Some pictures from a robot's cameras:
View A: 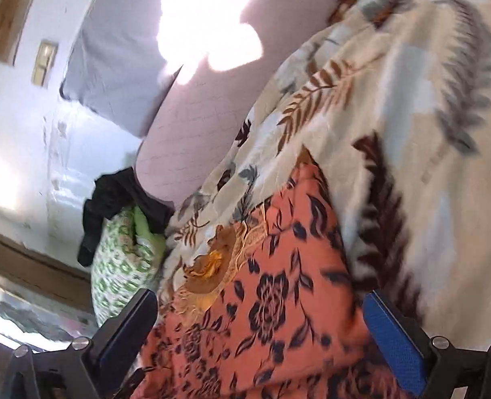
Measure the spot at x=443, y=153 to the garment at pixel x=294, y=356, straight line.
approx. 0.202 m

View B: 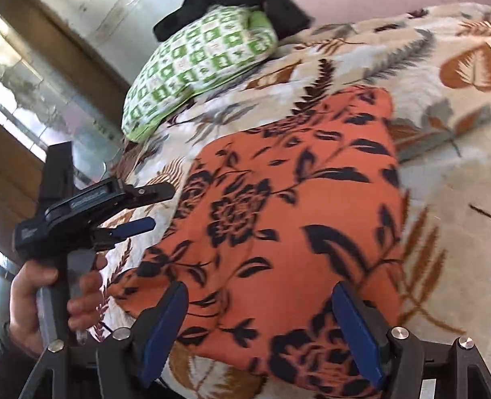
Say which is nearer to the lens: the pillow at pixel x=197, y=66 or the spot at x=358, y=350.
the spot at x=358, y=350

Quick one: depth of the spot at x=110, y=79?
approx. 1.004 m

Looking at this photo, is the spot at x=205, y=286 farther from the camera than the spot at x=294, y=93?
no

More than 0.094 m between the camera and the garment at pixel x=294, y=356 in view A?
yes

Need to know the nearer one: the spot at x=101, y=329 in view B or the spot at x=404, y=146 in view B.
the spot at x=404, y=146 in view B

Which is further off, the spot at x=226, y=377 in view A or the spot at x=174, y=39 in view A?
the spot at x=174, y=39 in view A

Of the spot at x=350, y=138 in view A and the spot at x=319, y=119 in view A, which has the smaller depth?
the spot at x=350, y=138 in view A

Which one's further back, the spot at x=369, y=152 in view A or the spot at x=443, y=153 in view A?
the spot at x=369, y=152 in view A

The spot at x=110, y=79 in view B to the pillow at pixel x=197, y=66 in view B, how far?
approx. 0.791 m

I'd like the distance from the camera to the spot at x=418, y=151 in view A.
approx. 0.164 m

